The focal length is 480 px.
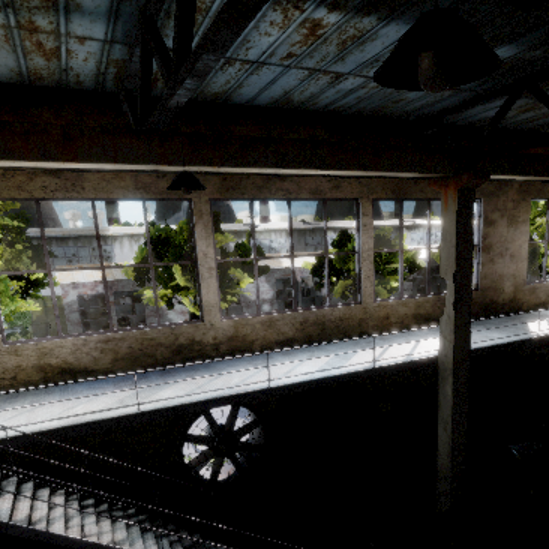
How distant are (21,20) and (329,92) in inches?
210

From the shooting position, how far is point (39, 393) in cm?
937

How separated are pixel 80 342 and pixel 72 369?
56 centimetres

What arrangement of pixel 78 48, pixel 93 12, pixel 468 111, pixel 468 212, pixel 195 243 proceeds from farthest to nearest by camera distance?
1. pixel 468 111
2. pixel 195 243
3. pixel 468 212
4. pixel 78 48
5. pixel 93 12

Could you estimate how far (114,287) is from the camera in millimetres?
30772

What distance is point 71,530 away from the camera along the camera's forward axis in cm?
600

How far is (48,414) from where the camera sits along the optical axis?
8.12m

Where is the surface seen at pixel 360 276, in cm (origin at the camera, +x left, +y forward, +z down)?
(-225, 1230, 9)

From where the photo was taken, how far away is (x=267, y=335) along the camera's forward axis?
447 inches

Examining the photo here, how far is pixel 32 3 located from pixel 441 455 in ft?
34.0

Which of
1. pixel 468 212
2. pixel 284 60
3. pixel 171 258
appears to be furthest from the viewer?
pixel 171 258

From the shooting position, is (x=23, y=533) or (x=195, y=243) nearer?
(x=23, y=533)

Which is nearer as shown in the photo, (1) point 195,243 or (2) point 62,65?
(2) point 62,65

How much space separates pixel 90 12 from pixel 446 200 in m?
6.57

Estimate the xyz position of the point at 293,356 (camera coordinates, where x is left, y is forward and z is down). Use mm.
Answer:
(-454, 10963, 1915)

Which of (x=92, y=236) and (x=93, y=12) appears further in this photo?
(x=92, y=236)

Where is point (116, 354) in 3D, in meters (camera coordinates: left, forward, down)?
(3.20, 10.17, 1.70)

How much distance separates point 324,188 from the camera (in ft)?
38.5

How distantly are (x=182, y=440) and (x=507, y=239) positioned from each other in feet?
35.5

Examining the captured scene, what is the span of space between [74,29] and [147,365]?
5976 mm

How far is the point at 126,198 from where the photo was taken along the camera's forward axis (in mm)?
10235

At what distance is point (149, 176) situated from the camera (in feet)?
33.8

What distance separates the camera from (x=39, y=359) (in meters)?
9.68
